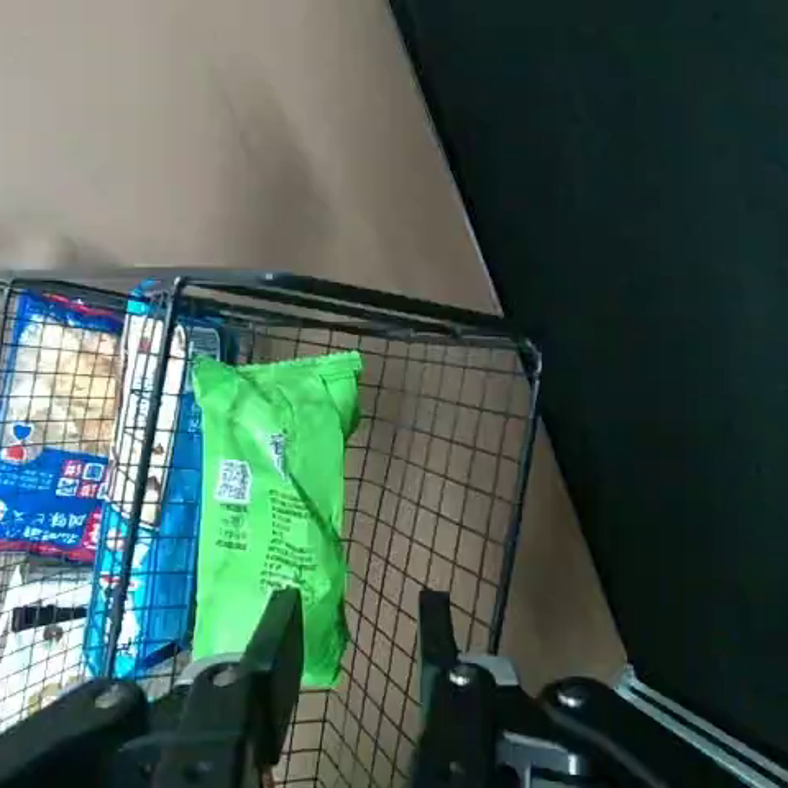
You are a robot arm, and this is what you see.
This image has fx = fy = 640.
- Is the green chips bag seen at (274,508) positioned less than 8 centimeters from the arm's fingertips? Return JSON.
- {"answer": true}
